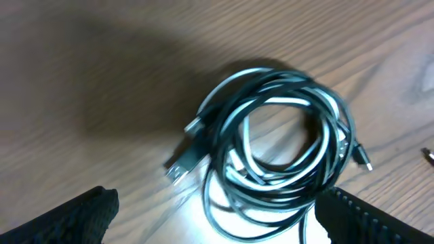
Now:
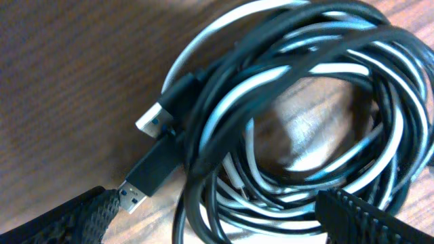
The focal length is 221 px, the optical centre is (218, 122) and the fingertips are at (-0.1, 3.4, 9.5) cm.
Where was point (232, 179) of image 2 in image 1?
[236, 162]
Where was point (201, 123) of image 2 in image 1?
[220, 125]
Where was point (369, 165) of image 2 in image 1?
[315, 157]
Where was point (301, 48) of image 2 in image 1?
[269, 90]
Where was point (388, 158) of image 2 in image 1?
[323, 152]
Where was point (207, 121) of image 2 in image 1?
[223, 124]
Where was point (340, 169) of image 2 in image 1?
[301, 164]
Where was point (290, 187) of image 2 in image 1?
[272, 173]
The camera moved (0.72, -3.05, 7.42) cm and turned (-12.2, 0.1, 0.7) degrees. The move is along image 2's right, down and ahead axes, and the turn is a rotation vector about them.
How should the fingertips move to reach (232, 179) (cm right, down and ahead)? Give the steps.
In image 1: (236, 162)
Lens distortion: small
With the camera's turn undone = (236, 162) rotated by (12.2, -0.1, -0.7) degrees = (236, 114)
Shift in y = 114 − 179 = -65 px
Pixels from centre = 114 − 122 = -8 px
Depth = (focal length × move down − pixels from centre × move ahead) ÷ shift = (221 × (-3.05) − (-8) × 7.42) ÷ (-65) = (-674.05 − (-59.36)) ÷ (-65) = -614.69 ÷ (-65) = 9.5 cm
Right of the camera = (x − centre x) × depth ÷ focal length = (232 − 218) × 9.5 ÷ 221 = 0.6 cm
Down from the camera = (y − centre y) × depth ÷ focal length = (179 − 122) × 9.5 ÷ 221 = 2.5 cm
From the fingertips = (right, down, depth) − fingertips = (0.6, 2.5, 9.5) − (-0.1, 3.4, 9.5) = (0.7, -0.9, 0.0) cm
Between the fingers? yes
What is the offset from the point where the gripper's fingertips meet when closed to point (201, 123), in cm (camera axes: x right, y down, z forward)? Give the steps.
In image 1: (220, 125)
Lens distortion: small
With the camera's turn undone = (220, 125) rotated by (12.2, -0.1, -0.7) degrees = (219, 77)
Shift in y = 77 − 123 = -46 px
Pixels from centre = 77 − 122 = -45 px
Depth = (focal length × move down − pixels from centre × move ahead) ÷ shift = (221 × (-3.05) − (-45) × 7.42) ÷ (-46) = (-674.05 − (-333.9)) ÷ (-46) = -340.15 ÷ (-46) = 7.4 cm
Right of the camera = (x − centre x) × depth ÷ focal length = (201 − 218) × 7.4 ÷ 221 = -0.6 cm
Down from the camera = (y − centre y) × depth ÷ focal length = (123 − 122) × 7.4 ÷ 221 = 0.0 cm
From the fingertips = (right, down, depth) − fingertips = (-0.6, 0.0, 7.4) − (-0.1, 3.4, 9.5) = (-0.5, -3.4, -2.1) cm
Between the fingers? no
